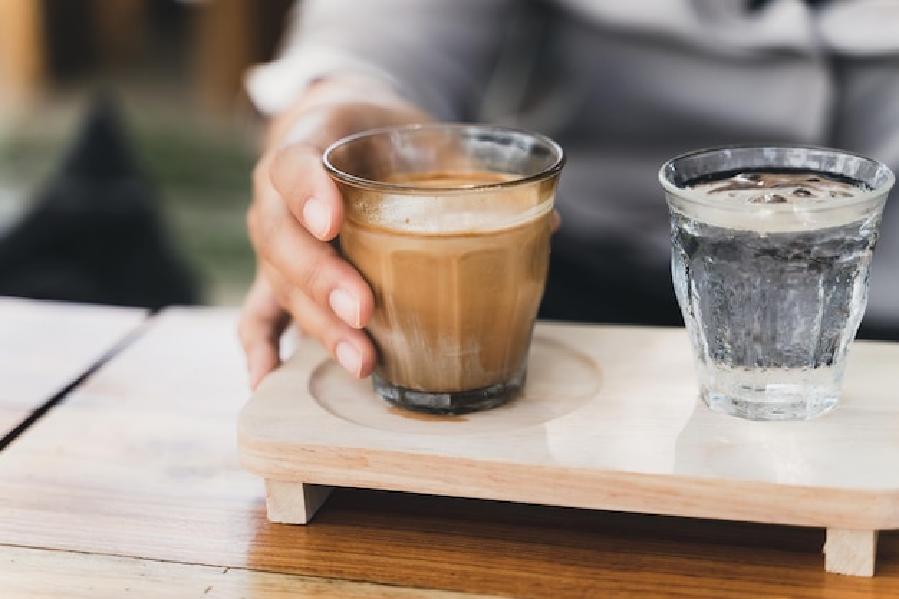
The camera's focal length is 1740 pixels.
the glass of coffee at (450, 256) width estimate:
7 centimetres
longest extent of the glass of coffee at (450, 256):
10 centimetres
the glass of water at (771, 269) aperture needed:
9 centimetres
